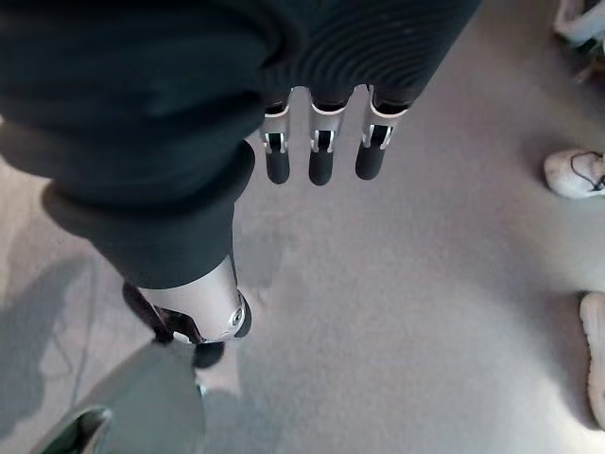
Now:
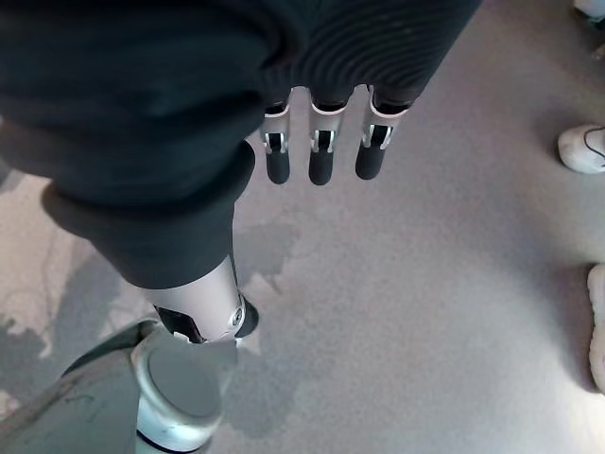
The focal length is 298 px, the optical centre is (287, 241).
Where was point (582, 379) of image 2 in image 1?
[582, 416]
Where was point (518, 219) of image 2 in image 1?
[509, 247]
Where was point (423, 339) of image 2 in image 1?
[416, 379]
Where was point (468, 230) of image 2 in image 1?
[459, 258]
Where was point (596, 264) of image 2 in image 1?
[587, 292]
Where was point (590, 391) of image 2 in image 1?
[590, 428]
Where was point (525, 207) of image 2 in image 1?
[515, 234]
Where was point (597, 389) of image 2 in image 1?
[598, 426]
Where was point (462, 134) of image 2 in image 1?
[450, 158]
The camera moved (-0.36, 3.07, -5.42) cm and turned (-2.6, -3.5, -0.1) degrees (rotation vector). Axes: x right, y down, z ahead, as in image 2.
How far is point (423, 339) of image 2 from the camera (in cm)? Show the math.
Match in image 1: (416, 379)
Lens distortion: small
With the camera's turn undone = (416, 379) rotated by (2.6, 3.5, 0.1) degrees = (435, 367)
Shift in y = 367 − 339 = 28 px
Pixels from centre = 367 − 241 = 126 px
Depth = (focal length × move down − pixels from centre × move ahead) ÷ shift = (298 × 3.07 − 126 × (-5.42)) ÷ 28 = (914.86 − (-682.92)) ÷ 28 = 1597.78 ÷ 28 = 57.1 cm
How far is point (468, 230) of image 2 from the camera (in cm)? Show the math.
Match in image 1: (459, 258)
Lens distortion: small
With the camera's turn undone = (459, 258) rotated by (2.6, 3.5, 0.1) degrees = (484, 245)
Shift in x = 484 − 468 = 16 px
Pixels from centre = 484 − 287 = 197 px
Depth = (focal length × move right − pixels from centre × move ahead) ÷ shift = (298 × (-0.36) − 197 × (-5.42)) ÷ 16 = (-107.28 − (-1067.74)) ÷ 16 = 960.46 ÷ 16 = 60.0 cm
